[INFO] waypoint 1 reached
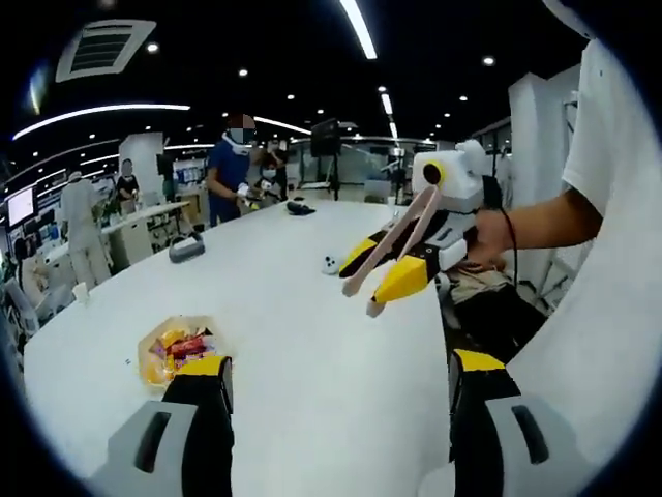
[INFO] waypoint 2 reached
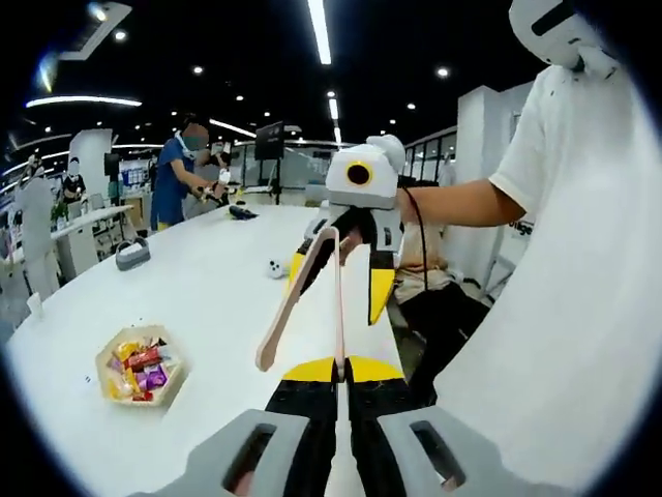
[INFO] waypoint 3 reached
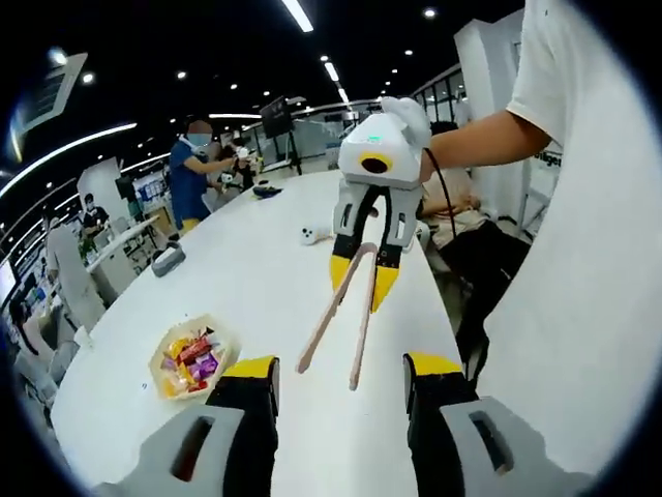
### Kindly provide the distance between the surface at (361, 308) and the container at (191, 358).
34.7 centimetres

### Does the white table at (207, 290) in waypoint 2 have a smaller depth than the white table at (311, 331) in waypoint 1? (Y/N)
N

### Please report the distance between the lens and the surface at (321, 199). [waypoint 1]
212.3 centimetres

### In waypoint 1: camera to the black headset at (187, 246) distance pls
75.0 centimetres

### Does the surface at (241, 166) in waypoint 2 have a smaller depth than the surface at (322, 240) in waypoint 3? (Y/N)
N

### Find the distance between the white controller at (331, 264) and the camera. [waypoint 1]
66.0 centimetres

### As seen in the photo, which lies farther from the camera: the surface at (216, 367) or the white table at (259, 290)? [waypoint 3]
the white table at (259, 290)

